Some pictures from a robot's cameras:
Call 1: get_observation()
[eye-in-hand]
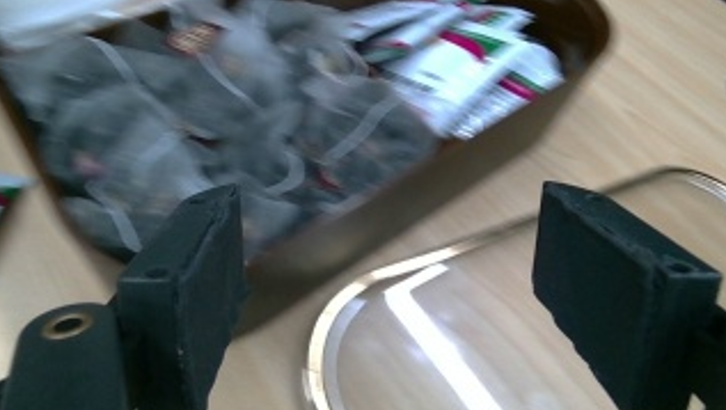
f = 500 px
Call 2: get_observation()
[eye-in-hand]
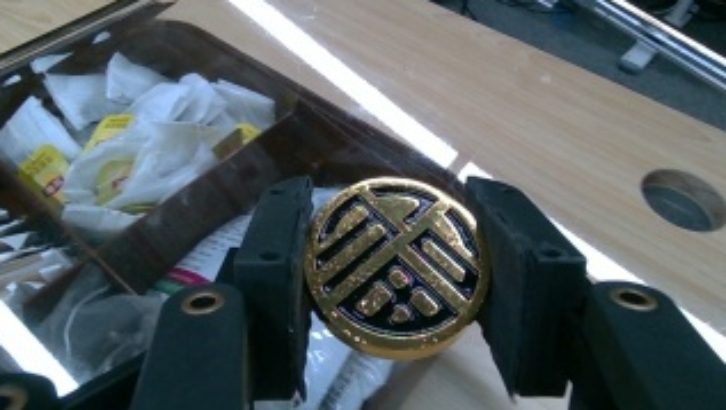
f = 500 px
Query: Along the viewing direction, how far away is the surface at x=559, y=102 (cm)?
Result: I'd estimate 36.3 cm.
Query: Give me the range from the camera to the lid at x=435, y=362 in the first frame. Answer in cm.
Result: Close to 20.0 cm.
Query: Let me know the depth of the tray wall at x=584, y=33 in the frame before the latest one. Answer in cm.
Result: Approximately 24.9 cm.
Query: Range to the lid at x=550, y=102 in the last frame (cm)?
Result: Roughly 36.3 cm.
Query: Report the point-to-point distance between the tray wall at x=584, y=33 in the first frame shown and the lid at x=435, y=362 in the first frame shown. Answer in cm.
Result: The distance is about 17.7 cm.
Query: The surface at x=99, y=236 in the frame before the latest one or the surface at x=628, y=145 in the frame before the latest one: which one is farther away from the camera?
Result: The surface at x=628, y=145 in the frame before the latest one is more distant.
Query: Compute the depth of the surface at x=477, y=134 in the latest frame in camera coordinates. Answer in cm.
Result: The camera is 33.6 cm from the surface at x=477, y=134 in the latest frame.
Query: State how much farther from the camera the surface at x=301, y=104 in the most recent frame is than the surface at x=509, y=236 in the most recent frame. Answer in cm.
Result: Roughly 18.0 cm.
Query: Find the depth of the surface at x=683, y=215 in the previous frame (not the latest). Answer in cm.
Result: The depth is 26.4 cm.
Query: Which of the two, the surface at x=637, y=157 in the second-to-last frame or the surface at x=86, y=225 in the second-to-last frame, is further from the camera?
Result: The surface at x=637, y=157 in the second-to-last frame is the more distant one.
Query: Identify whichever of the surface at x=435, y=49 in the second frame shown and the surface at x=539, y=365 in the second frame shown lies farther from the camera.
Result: The surface at x=435, y=49 in the second frame shown is the more distant one.
